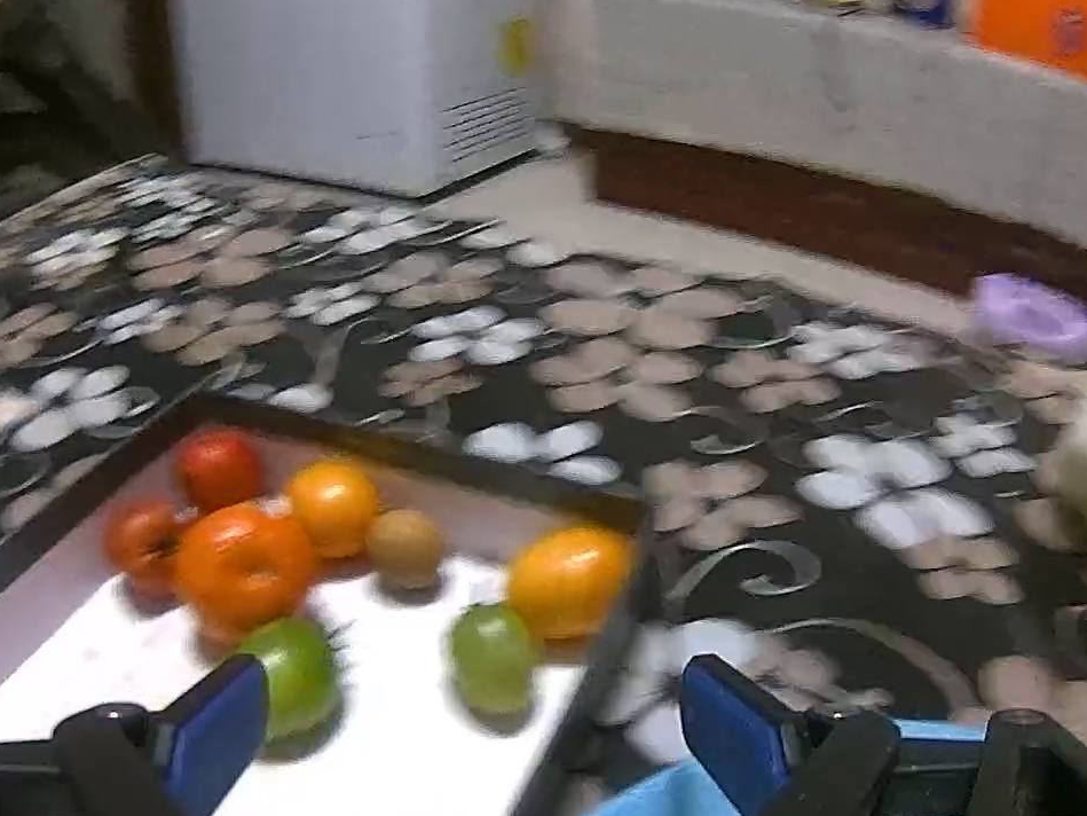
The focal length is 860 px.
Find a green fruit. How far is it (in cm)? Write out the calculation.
Location: (490, 644)
Edges: (493, 605), (493, 716)
Apparent span = 716 - 605 = 111 px
Actual span ≈ 3.1 cm
Depth = focal length × actual span / apparent span = 860 × 3.1 / 111 = 24.0 cm
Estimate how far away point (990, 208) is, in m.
1.345
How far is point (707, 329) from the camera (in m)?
0.421
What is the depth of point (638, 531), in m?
0.248
